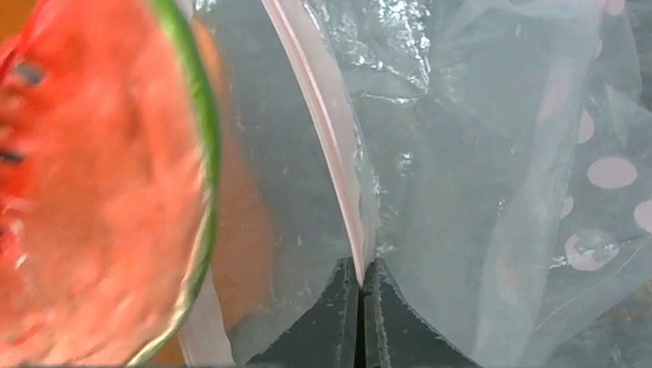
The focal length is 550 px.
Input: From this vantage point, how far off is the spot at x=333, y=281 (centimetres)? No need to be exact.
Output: 12 cm
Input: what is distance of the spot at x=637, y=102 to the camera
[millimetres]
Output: 369 mm
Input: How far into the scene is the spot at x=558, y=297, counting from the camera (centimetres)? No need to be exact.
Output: 30 cm
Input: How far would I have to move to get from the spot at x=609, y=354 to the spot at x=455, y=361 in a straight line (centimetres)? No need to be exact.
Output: 26 cm
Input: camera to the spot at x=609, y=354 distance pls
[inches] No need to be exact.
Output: 11 in
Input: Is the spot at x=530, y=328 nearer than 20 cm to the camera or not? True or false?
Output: false
